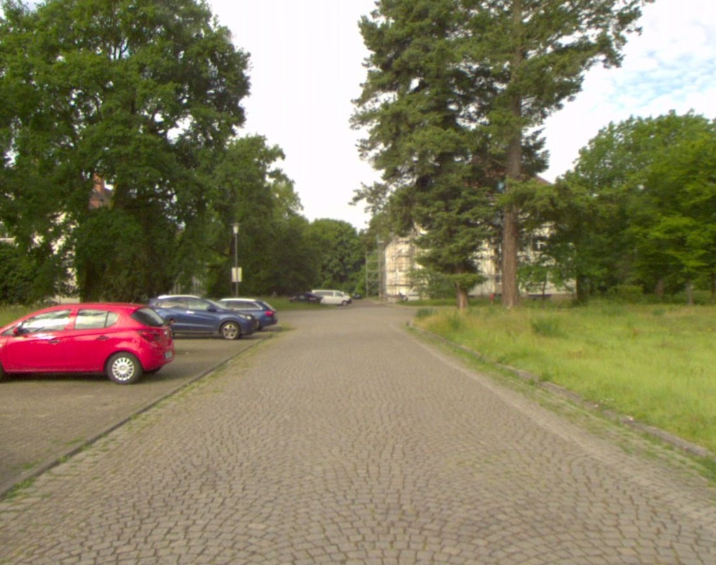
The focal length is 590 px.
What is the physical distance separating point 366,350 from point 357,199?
22.4m

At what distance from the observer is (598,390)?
8.90m

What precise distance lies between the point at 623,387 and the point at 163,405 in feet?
22.7

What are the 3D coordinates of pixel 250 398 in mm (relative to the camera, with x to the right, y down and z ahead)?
(-1743, 1867, 9505)

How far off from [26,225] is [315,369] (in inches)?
1105

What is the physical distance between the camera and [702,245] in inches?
1430

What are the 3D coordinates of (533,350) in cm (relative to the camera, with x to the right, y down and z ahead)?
(373, 146, 1270)

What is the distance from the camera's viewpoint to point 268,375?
12114 mm

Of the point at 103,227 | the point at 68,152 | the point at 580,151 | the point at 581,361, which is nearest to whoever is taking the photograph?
the point at 581,361

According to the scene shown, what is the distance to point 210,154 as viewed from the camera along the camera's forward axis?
4052 cm

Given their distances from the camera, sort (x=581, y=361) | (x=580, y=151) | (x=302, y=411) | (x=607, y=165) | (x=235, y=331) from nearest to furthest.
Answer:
(x=302, y=411), (x=581, y=361), (x=235, y=331), (x=607, y=165), (x=580, y=151)

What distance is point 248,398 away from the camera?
9.47 m

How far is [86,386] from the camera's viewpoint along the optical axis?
11124mm

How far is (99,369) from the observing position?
10.6 metres

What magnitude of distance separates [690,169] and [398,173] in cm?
1861

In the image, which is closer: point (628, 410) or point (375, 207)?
point (628, 410)

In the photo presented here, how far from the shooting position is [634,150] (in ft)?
188

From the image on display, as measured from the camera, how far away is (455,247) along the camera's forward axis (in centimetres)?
3164

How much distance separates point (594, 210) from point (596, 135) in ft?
105

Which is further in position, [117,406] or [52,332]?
[52,332]

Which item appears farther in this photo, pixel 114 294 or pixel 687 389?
pixel 114 294

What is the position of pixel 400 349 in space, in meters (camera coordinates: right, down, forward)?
(1.20, 1.94, 17.19)

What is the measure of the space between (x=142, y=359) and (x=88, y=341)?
996 mm
